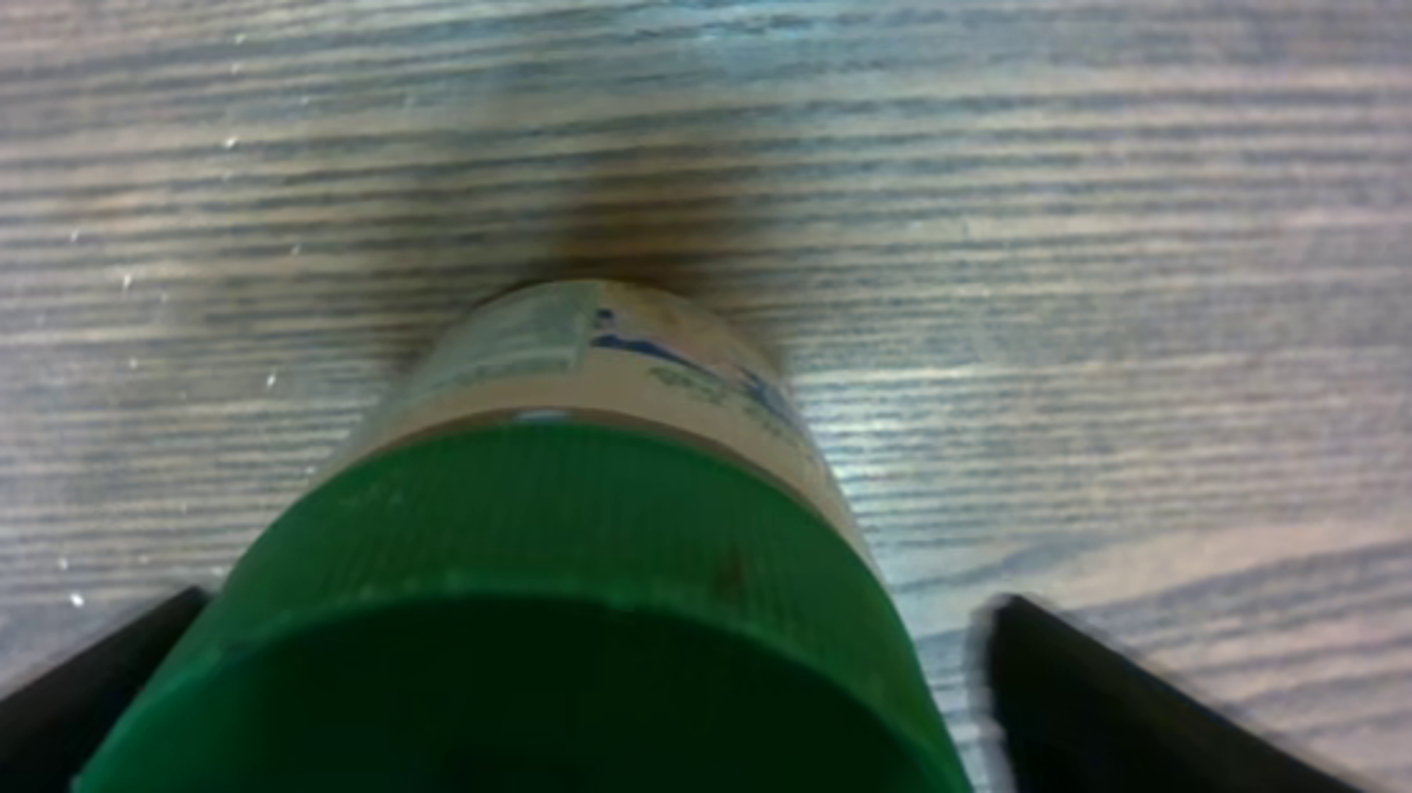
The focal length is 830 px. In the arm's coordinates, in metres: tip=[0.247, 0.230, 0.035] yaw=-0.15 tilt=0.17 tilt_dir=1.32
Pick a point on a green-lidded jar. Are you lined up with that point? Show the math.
Green-lidded jar: at (559, 603)
Spot straight below the gripper: (623, 477)
Error right in the picture ≈ -0.004 m
Error up in the picture ≈ 0.028 m (measured in the arm's xy plane; from this camera angle, the point appears below the landing spot)
Picture right, in the arm's axes = (cos(yaw), sin(yaw)) = (cos(-0.15), sin(-0.15)) = (0.989, -0.149)
Picture up, in the arm's axes = (-sin(yaw), cos(yaw)) = (0.149, 0.989)
Move = error right × picture right + error up × picture up = -0.004 × (0.989, -0.149) + 0.028 × (0.149, 0.989) = (0.000, 0.028) m
New position = tip + move = (0.247, 0.230) + (0.000, 0.028) = (0.247, 0.258) m
Length of the move = √(0.000² + 0.028²) = 0.028 m
Lined up (within 0.02 m)? 0.028 ≥ 0.02, so no
